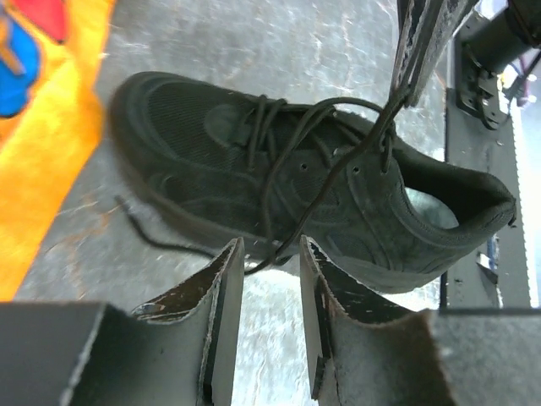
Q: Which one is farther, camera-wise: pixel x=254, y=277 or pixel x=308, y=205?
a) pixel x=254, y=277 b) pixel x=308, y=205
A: a)
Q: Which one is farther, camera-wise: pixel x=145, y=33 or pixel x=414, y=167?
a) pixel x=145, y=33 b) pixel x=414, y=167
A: a)
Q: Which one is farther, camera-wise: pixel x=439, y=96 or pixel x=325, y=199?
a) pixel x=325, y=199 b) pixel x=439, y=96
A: b)
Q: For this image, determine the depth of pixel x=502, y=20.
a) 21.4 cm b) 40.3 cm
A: b)
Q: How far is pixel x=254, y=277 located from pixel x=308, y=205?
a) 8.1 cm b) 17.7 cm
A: a)
